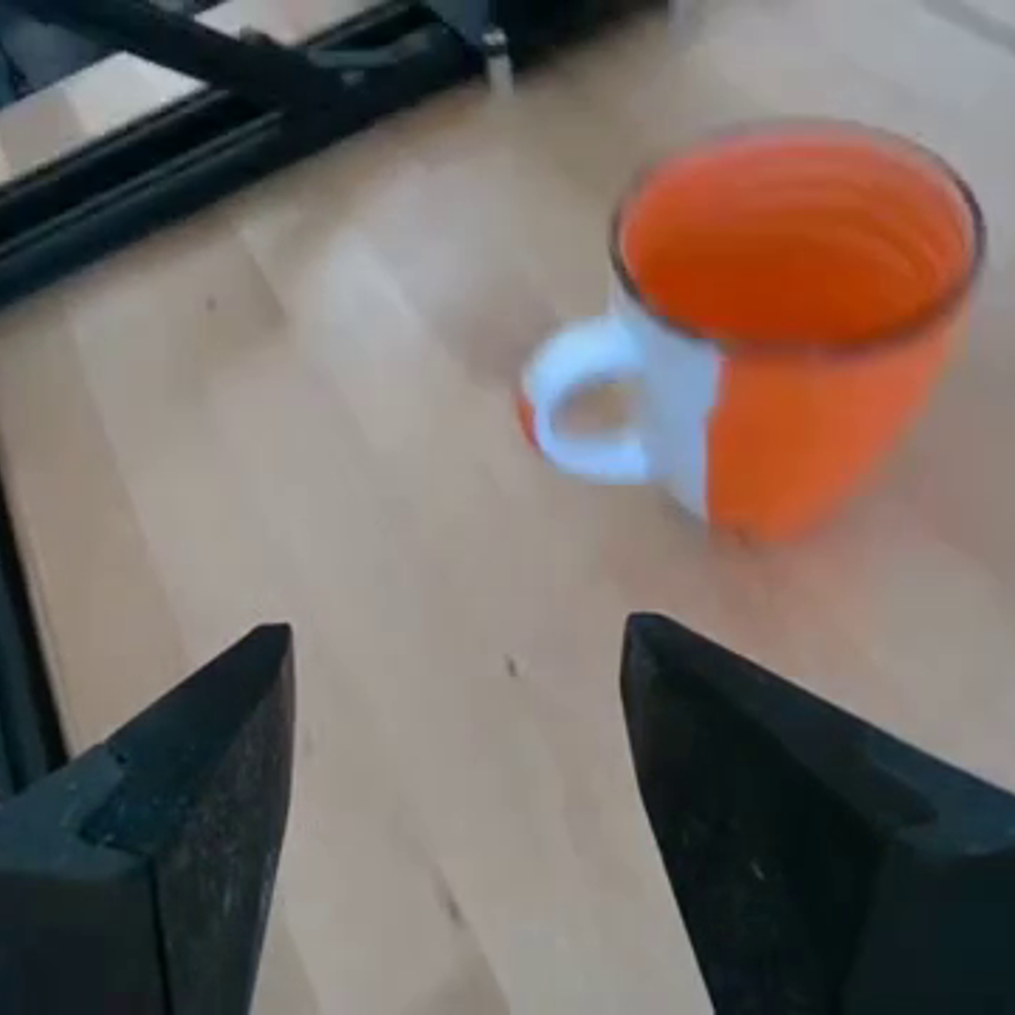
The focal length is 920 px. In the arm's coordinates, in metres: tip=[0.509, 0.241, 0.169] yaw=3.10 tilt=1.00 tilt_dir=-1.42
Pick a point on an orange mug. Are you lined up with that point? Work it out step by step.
Orange mug: pixel (799, 229)
Going straight down, the gripper lands at: (605, 934)
Offset right in the picture ≈ 0.086 m
Offset up in the picture ≈ 0.172 m
Picture right, in the arm's axes = (cos(yaw), sin(yaw)) = (cos(3.10), sin(3.10)) = (-0.999, 0.042)
Picture up, in the arm's axes = (-sin(yaw), cos(yaw)) = (-0.042, -0.999)
Move = offset right * picture right + offset up * picture up = 0.086 * (-0.999, 0.042) + 0.172 * (-0.042, -0.999) = (-0.093, -0.168) m
New position = tip + move = (0.509, 0.241) + (-0.093, -0.168) = (0.416, 0.073) m
Distance to move = sqrt((-0.093)^2 + (-0.168)^2) = 0.192 m
Lined up (within 0.02 m)? 0.192 >= 0.02, so no
